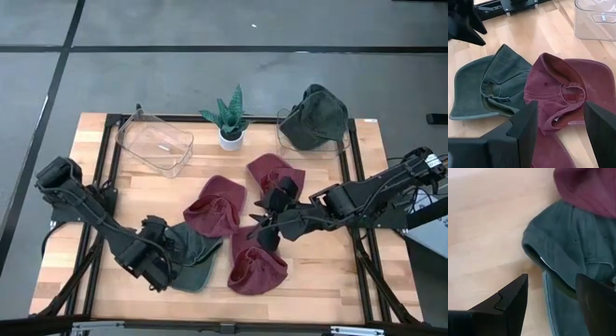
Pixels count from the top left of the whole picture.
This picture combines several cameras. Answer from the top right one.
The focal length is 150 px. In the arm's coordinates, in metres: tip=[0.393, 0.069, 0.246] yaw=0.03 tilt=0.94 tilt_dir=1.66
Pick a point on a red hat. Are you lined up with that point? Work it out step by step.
Red hat: pixel (562, 93)
Going straight down, the gripper lands at: (563, 155)
Gap right in the image ≈ 0.006 m
Gap up in the image ≈ 0.139 m
Image right, in the arm's axes = (cos(yaw), sin(yaw)) = (cos(0.03), sin(0.03)) = (1.000, 0.030)
Image up, in the arm's axes = (-sin(yaw), cos(yaw)) = (-0.030, 1.000)
Move = gap right · image right + gap up · image up = 0.006 · (1.000, 0.030) + 0.139 · (-0.030, 1.000) = (0.002, 0.139) m
Goal = tip + move = (0.393, 0.069) + (0.002, 0.139) = (0.395, 0.208) m
Length of the move = √(0.002² + 0.139²) = 0.139 m
Lined up (within 0.02 m)? 0.139 ≥ 0.02, so no
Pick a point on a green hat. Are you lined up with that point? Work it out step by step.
Green hat: pixel (488, 88)
Going straight down, the gripper lands at: (563, 155)
Gap right in the image ≈ -0.180 m
Gap up in the image ≈ 0.153 m
Image right, in the arm's axes = (cos(yaw), sin(yaw)) = (cos(0.03), sin(0.03)) = (1.000, 0.030)
Image up, in the arm's axes = (-sin(yaw), cos(yaw)) = (-0.030, 1.000)
Move = gap right · image right + gap up · image up = -0.180 · (1.000, 0.030) + 0.153 · (-0.030, 1.000) = (-0.185, 0.148) m
Goal = tip + move = (0.393, 0.069) + (-0.185, 0.148) = (0.208, 0.217) m
Length of the move = √((-0.185)² + 0.148²) = 0.237 m
Lined up (within 0.02 m)? 0.237 ≥ 0.02, so no
